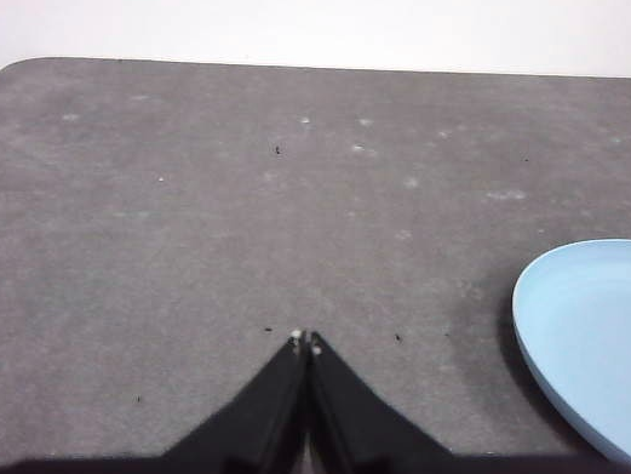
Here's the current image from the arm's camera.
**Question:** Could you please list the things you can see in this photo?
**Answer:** A light blue dish, a grey surface, dark gripper fingers

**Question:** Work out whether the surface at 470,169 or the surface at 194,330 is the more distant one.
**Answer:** The surface at 470,169

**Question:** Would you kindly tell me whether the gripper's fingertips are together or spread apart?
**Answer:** The gripper's fingertips are close together.

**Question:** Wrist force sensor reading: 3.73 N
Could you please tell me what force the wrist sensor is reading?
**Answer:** 3.73 N

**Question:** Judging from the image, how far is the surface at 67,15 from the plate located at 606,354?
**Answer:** 28.1in

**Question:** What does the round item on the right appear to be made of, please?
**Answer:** Probably plastic

